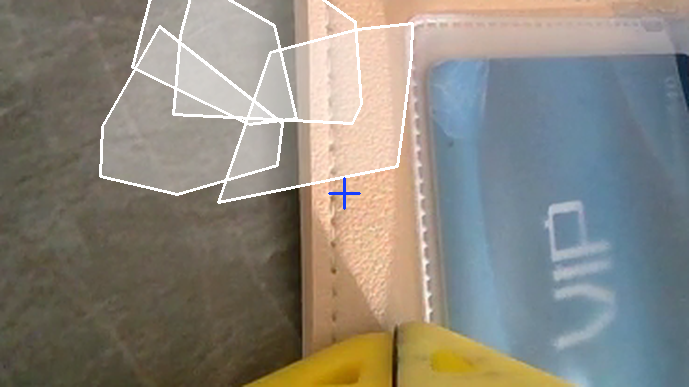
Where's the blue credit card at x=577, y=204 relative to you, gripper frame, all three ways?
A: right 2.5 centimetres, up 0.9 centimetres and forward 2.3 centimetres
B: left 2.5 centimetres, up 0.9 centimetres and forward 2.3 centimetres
A: right 2.5 centimetres, up 0.9 centimetres and forward 2.3 centimetres
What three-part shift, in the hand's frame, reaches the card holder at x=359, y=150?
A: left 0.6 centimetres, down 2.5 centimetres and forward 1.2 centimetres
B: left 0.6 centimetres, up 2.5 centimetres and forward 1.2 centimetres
B: left 0.6 centimetres, up 2.5 centimetres and forward 1.2 centimetres
